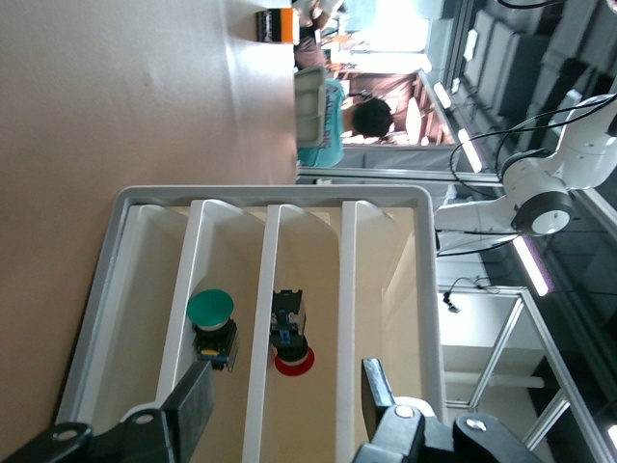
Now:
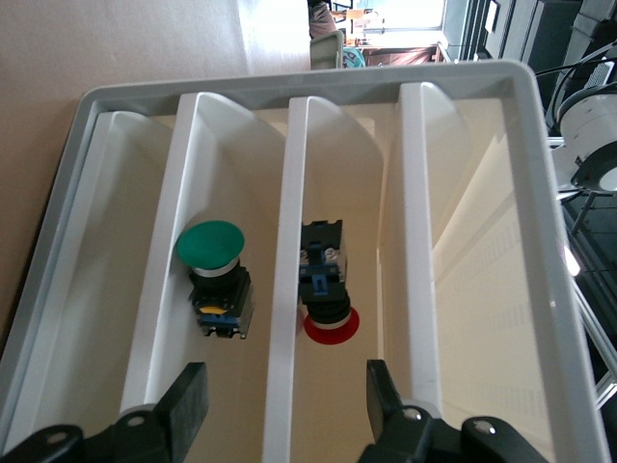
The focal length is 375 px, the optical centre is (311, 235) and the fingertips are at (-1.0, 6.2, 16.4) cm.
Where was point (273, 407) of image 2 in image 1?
[250, 420]
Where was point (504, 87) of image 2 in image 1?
[413, 203]
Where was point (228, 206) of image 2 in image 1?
[222, 269]
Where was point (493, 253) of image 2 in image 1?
[408, 313]
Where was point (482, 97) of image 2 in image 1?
[400, 206]
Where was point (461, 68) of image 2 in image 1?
[385, 189]
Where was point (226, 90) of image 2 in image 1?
[224, 196]
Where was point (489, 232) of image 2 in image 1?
[407, 298]
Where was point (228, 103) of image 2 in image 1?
[225, 205]
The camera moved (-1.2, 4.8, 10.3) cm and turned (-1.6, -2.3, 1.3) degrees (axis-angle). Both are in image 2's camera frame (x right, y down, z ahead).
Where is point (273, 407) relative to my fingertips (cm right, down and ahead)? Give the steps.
Same point in image 1: (250, 420)
Lens distortion: small
Without the rotation = (250, 420) rotated by (1.6, 2.3, -1.3) degrees = (270, 407)
Disparity in x = 270 - 273 = -3 px, too small to triangulate
Estimated depth ≈ 17.1 cm
Right of the camera = (x - centre x) × depth / focal length = (273 - 311) × 17.1 / 375 = -1.7 cm
Down from the camera = (y - centre y) × depth / focal length = (407 - 235) × 17.1 / 375 = 7.8 cm
Offset = (right, down, depth) - fingertips = (-1.7, 7.8, 17.1) - (-1.0, 6.2, 16.4) = (-0.7, 1.6, 0.7) cm
Between the fingers? maybe
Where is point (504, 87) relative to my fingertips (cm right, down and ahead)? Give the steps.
Same point in image 1: (413, 203)
Lens distortion: small
Without the rotation = (413, 203) rotated by (1.6, 2.3, -1.3) degrees = (429, 189)
Disparity in y = 189 - 87 = 102 px
Pixels from centre = 189 - 235 = -46 px
Depth = (focal length × move down - pixels from centre × move ahead) / disparity = (375 × 4.8 - (-46) × 10.3) / 102 = (1800 - (-473.8)) / 102 = 2273.8 / 102 = 22.3 cm
Right of the camera ≈ 11.6 cm
Down from the camera ≈ -8.9 cm
Offset = (right, down, depth) - fingertips = (11.6, -8.9, 22.3) - (-1.0, 6.2, 16.4) = (12.6, -15.1, 5.9) cm
Between the fingers? no
